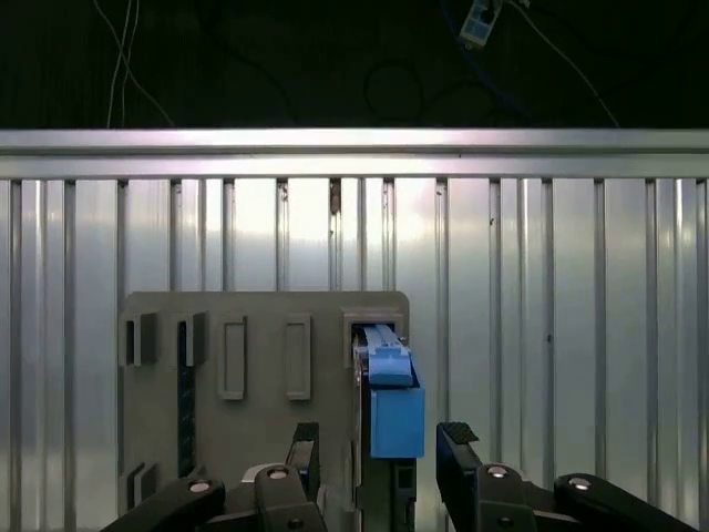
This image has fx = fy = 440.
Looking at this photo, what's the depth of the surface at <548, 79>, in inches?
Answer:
45.1 in
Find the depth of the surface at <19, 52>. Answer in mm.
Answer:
1152 mm
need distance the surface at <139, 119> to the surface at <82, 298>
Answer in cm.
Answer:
99.3 cm
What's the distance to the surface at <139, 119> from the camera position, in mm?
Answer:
1150 mm
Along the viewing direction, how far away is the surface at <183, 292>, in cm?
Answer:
31.9 cm
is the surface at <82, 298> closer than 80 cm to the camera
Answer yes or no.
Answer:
yes
